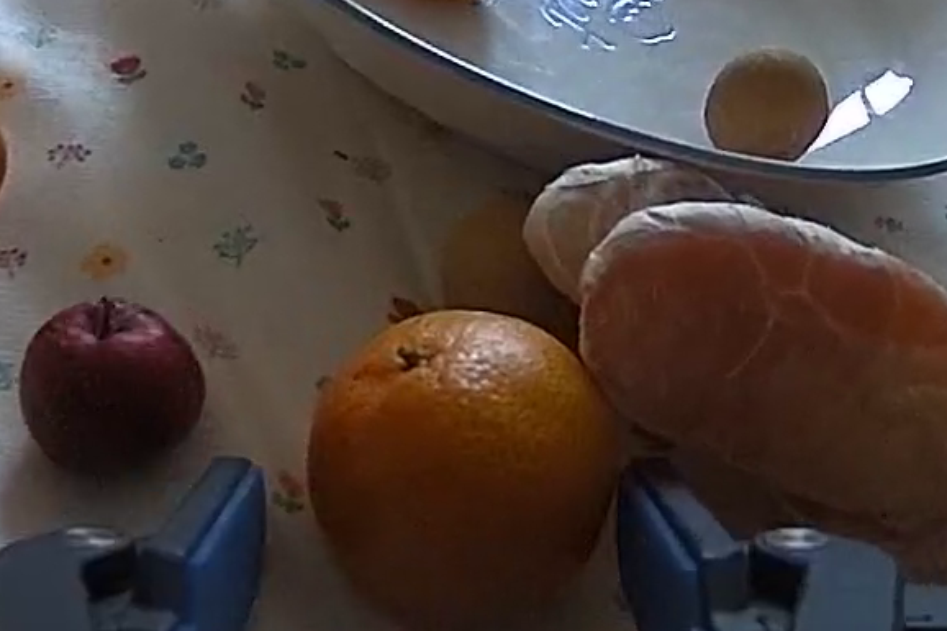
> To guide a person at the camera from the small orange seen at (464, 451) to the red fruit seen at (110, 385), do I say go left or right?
Left
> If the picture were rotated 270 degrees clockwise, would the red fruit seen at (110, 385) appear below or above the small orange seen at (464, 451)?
Below
